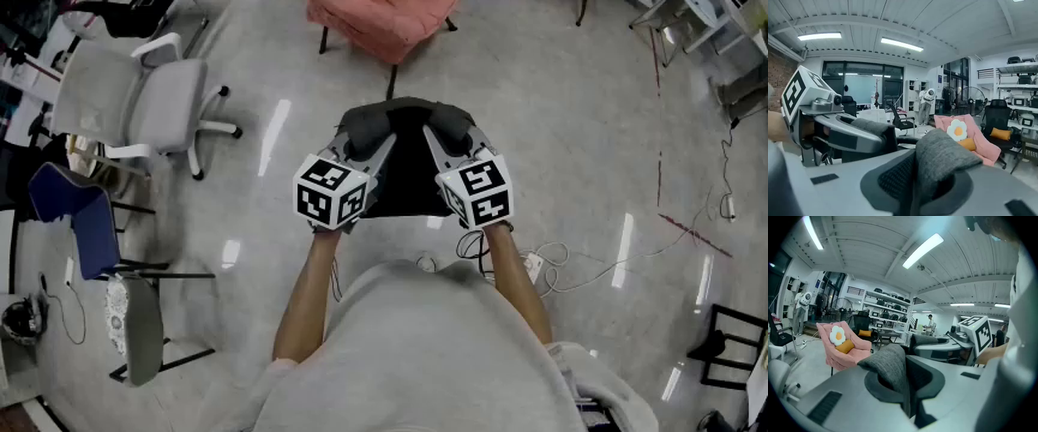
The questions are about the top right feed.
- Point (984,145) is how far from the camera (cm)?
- 76.9 cm
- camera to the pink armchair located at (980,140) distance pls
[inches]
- 33.9 in
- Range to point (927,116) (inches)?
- 134.9 in
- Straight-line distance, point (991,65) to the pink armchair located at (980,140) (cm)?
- 858.0 cm
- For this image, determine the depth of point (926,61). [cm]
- 400.0 cm
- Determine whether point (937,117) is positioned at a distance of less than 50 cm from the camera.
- no
